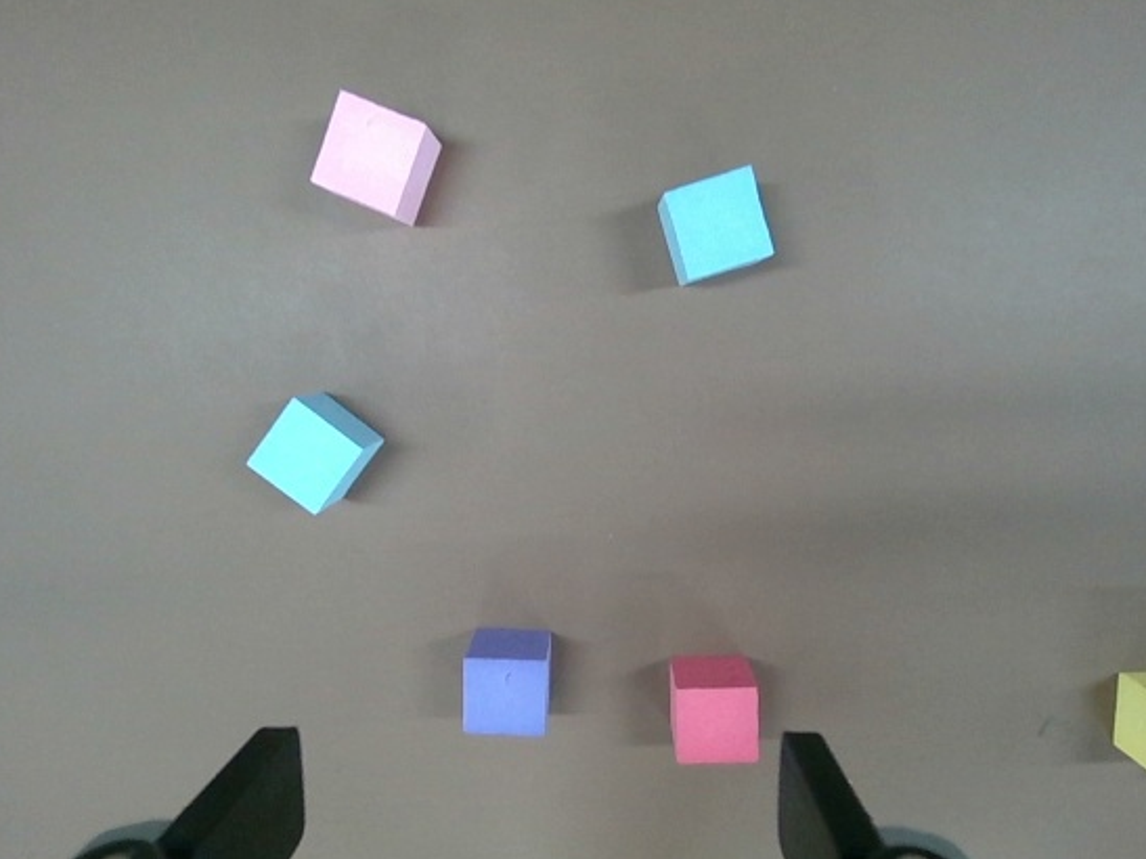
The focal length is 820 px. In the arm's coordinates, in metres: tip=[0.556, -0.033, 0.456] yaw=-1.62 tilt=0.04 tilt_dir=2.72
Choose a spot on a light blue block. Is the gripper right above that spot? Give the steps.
Light blue block: at (317, 447)
Spot straight below the gripper: (586, 478)
Gap right in the image ≈ -0.186 m
Gap up in the image ≈ 0.033 m
Image right, in the arm's axes = (cos(yaw), sin(yaw)) = (cos(-1.62), sin(-1.62)) = (-0.049, -0.999)
Image up, in the arm's axes = (-sin(yaw), cos(yaw)) = (0.999, -0.049)
Move = gap right × image right + gap up × image up = -0.186 × (-0.049, -0.999) + 0.033 × (0.999, -0.049) = (0.042, 0.184) m
New position = tip + move = (0.556, -0.033) + (0.042, 0.184) = (0.598, 0.151) m
Distance to move = √(0.042² + 0.184²) = 0.189 m
Lined up (within 0.02 m)? 0.189 ≥ 0.02, so no
